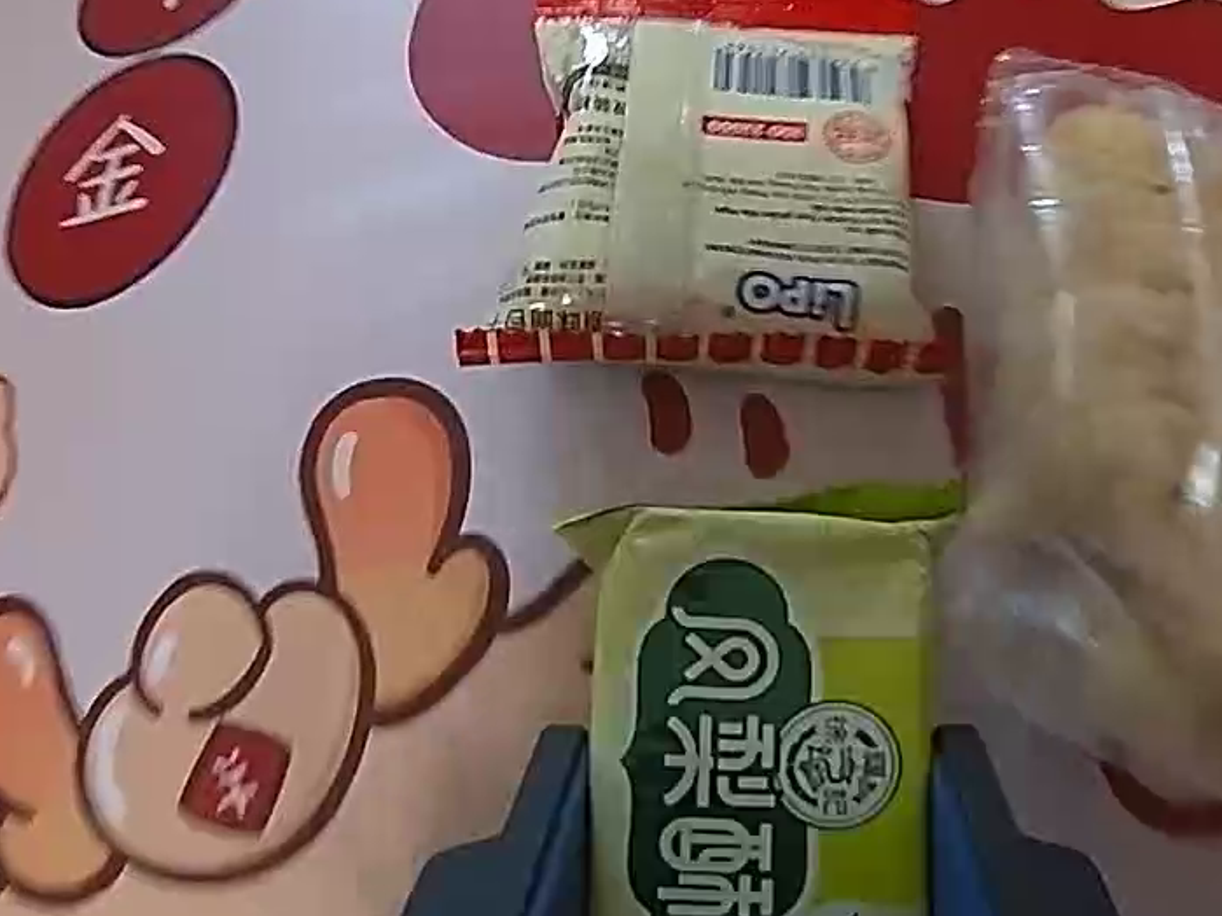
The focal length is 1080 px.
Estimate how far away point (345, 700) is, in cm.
14.3
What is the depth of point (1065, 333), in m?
0.119
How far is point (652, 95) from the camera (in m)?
0.161
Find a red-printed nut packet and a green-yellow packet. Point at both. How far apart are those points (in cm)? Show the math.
Red-printed nut packet: at (724, 207), depth ≈ 15.3 cm
Green-yellow packet: at (763, 649), depth ≈ 10.7 cm
Gap in the image plane ≈ 5.7 cm
Depth gap = 15.3 − 10.7 = 4.6 cm
Straight-line distance = √(gap in the image plane² + depth gap²) = √(5.7² + 4.6²) = 7.3 cm
